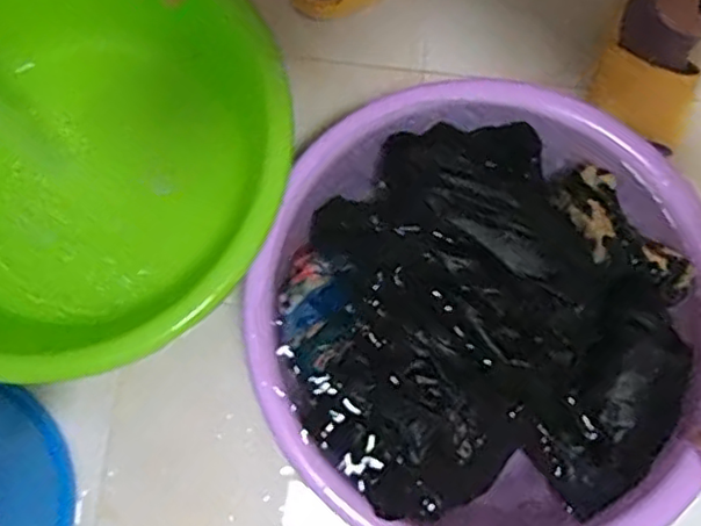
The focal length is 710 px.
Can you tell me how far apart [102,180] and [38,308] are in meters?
0.157

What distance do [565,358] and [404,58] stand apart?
0.491 metres

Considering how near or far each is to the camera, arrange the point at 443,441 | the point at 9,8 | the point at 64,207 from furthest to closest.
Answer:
1. the point at 64,207
2. the point at 9,8
3. the point at 443,441

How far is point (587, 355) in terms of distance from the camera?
646mm

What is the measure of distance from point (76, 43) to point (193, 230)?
244mm

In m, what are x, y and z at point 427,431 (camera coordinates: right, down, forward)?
(0.061, 0.137, 0.604)

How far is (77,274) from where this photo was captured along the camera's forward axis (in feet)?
2.414

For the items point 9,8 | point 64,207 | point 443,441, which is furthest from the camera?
point 64,207

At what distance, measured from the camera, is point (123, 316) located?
0.736 m

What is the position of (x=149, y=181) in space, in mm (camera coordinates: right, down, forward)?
(-231, -93, 783)

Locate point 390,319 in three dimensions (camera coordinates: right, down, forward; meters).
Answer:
(0.032, 0.048, 0.622)

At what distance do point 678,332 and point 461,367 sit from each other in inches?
7.71

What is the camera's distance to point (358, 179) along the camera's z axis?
67.8 cm

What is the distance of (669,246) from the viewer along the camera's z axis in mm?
670

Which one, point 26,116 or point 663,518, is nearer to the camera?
point 663,518

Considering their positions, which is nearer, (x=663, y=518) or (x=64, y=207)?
(x=663, y=518)

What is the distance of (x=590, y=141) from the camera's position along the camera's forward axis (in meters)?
0.684

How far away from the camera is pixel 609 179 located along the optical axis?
2.226 ft

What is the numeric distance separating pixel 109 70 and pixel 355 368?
438 millimetres

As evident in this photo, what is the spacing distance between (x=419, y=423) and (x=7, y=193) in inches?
19.07

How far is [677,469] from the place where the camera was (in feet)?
2.090

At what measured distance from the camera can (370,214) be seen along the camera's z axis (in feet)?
2.134
